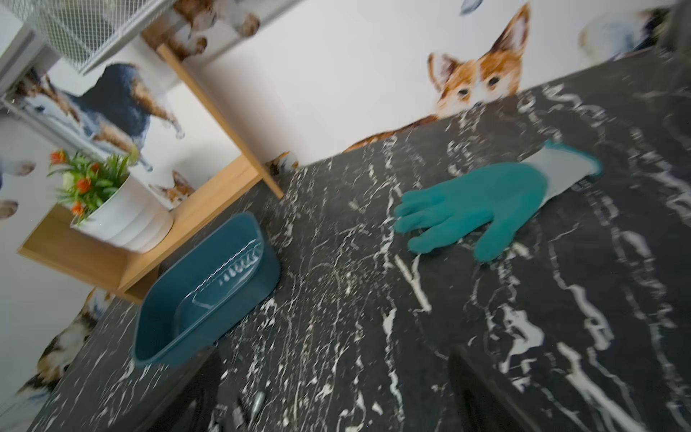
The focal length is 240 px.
<question>how far r the fingers from the teal rubber-coated work glove located at <500, 194>
Round it. Reply in plain English.</question>
<answer>About 0.29 m.</answer>
